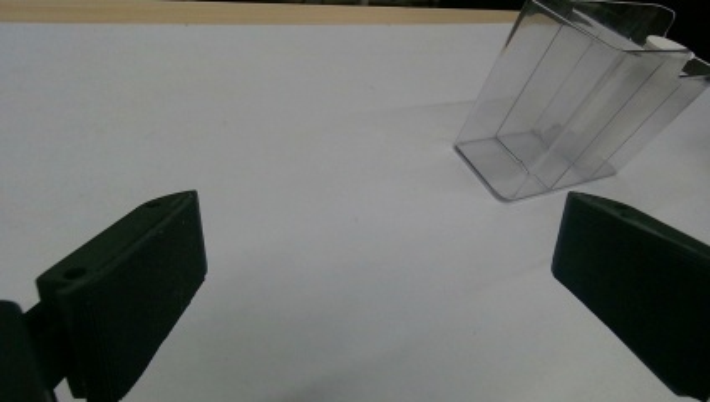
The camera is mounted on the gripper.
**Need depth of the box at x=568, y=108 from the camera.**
about 0.185 meters

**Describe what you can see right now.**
I see a clear plastic container at the upper right of a pale surface, with two dark gripper fingers in the foreground.

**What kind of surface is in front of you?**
A flat, plain whitish surface

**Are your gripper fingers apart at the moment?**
Yes, there is a wide gap between them.

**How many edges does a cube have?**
Twelve edges

